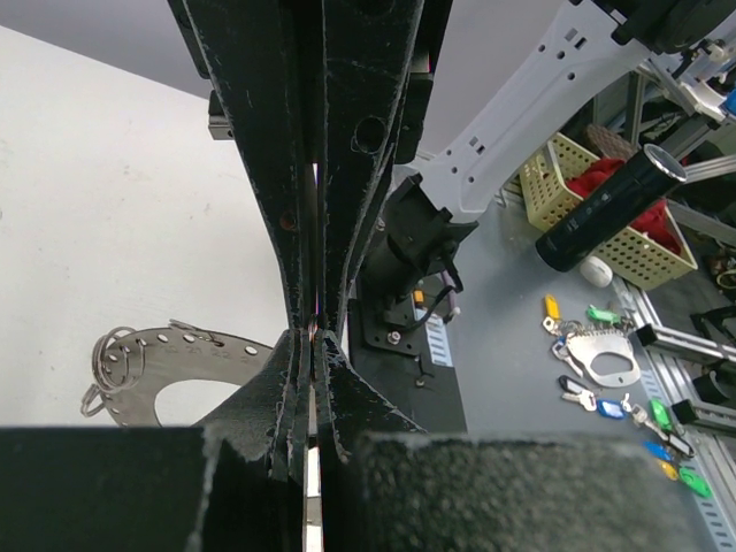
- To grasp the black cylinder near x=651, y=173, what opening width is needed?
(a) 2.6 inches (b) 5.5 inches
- a
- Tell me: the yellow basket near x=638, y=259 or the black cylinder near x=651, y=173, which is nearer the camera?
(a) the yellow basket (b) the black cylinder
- b
